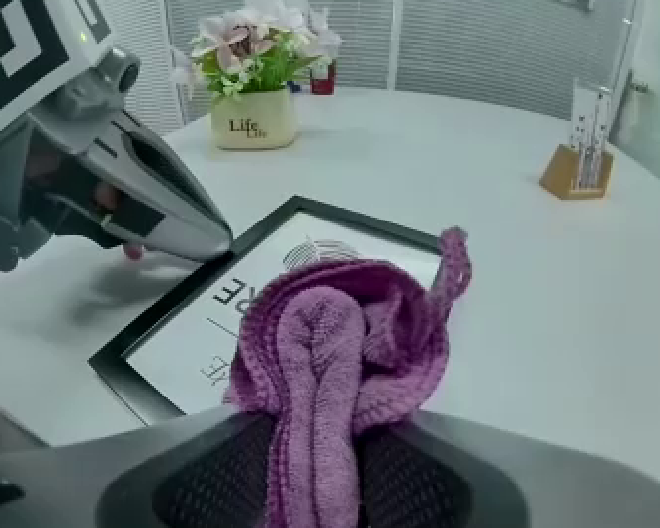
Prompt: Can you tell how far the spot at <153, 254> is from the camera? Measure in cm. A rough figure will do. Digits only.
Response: 22

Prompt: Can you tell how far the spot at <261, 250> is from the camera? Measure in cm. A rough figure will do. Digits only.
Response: 21

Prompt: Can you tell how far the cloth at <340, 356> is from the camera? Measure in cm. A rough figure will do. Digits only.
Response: 10

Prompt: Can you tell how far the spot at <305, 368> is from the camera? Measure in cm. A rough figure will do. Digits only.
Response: 10

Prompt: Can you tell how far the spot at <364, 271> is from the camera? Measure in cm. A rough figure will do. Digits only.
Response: 11

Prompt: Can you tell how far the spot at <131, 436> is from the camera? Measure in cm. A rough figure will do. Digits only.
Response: 7

